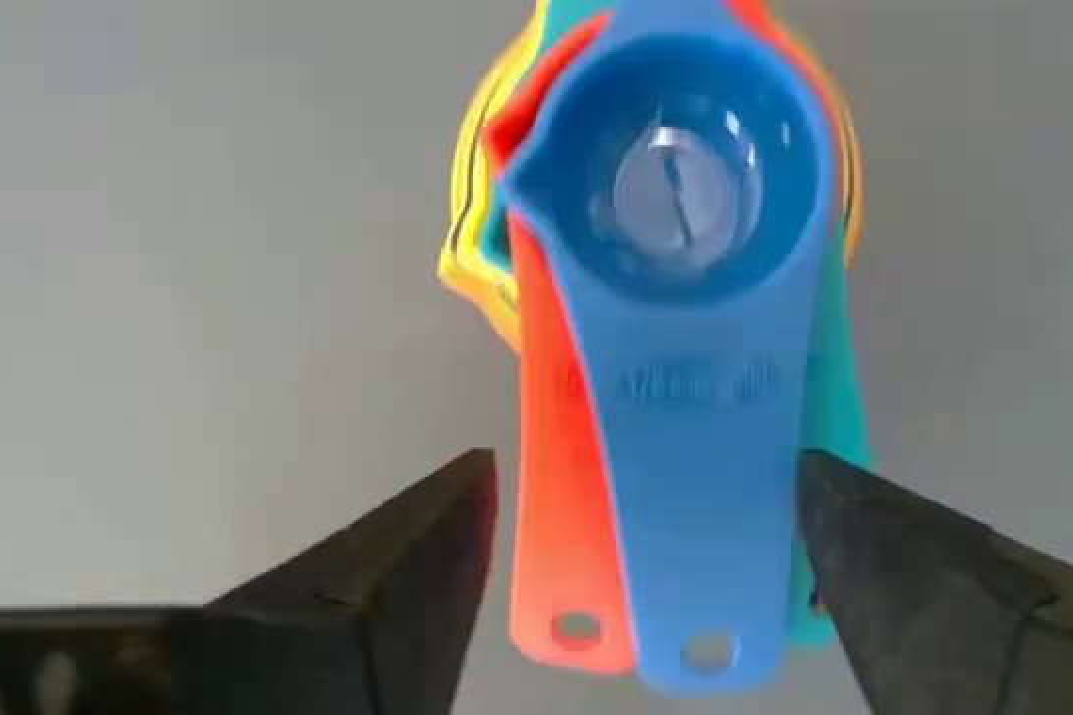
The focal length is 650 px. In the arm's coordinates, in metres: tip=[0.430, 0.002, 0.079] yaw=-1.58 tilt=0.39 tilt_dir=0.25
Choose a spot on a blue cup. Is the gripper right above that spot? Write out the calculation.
Blue cup: pixel (684, 298)
Where the gripper would land: (649, 473)
Error right in the image: about 0.006 m
Error up in the image: about 0.030 m
Image right, in the arm's axes = (cos(yaw), sin(yaw)) = (cos(-1.58), sin(-1.58)) = (-0.009, -1.000)
Image up, in the arm's axes = (-sin(yaw), cos(yaw)) = (1.000, -0.009)
Move = error right * image right + error up * image up = 0.006 * (-0.009, -1.000) + 0.030 * (1.000, -0.009) = (0.030, -0.006) m
New position = tip + move = (0.430, 0.002) + (0.030, -0.006) = (0.460, -0.004) m
Distance to move = sqrt(0.030^2 + (-0.006)^2) = 0.031 m
Lined up (within 0.02 m)? 0.031 >= 0.02, so no
